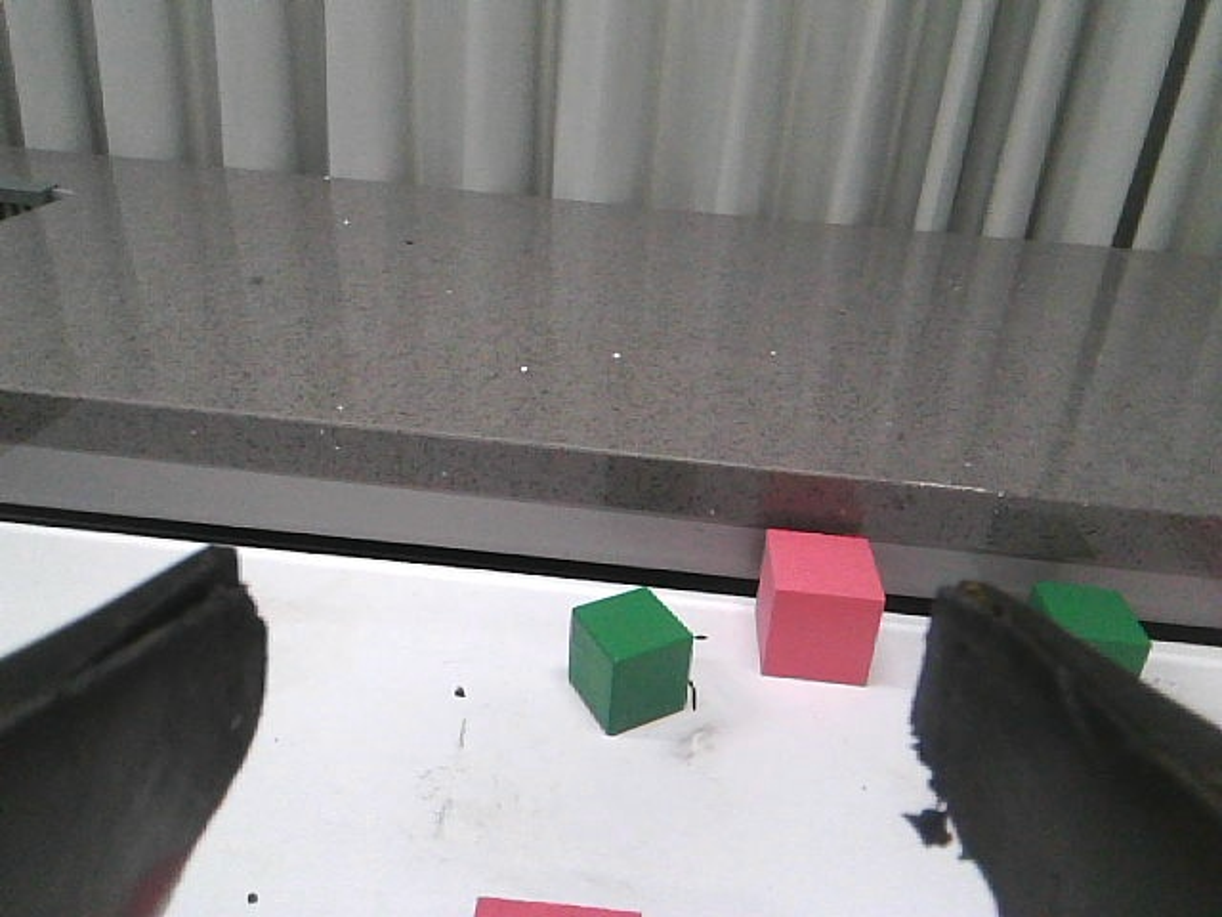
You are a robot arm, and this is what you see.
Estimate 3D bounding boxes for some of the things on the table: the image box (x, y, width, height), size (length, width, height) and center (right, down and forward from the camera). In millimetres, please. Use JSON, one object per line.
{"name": "green cube", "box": [569, 588, 124, 148], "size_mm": [51, 46, 50], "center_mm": [8, 110, 504]}

